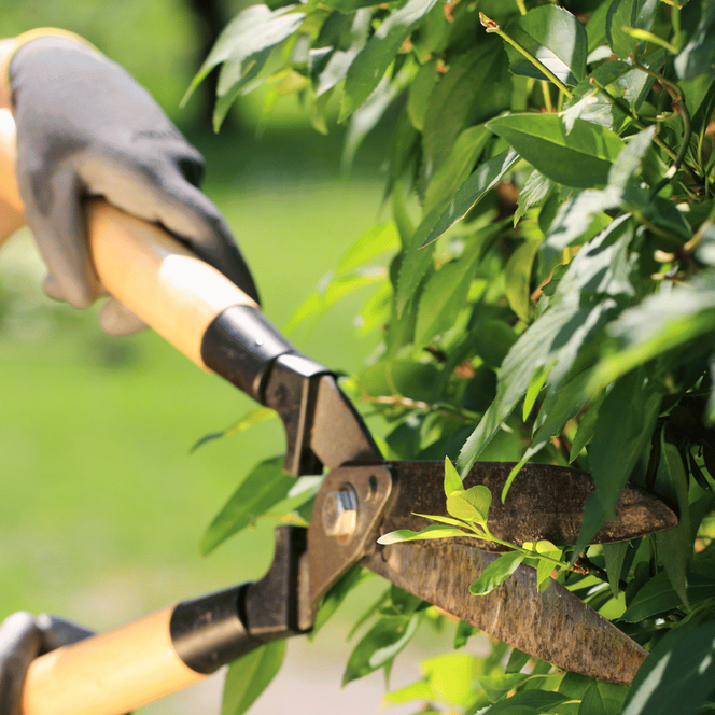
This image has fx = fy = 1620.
far object the curved metal blade at pixel (464, 559) vs the gray work glove at pixel (103, 162) - the gray work glove
the gray work glove at pixel (103, 162) breadth - 11.0 cm
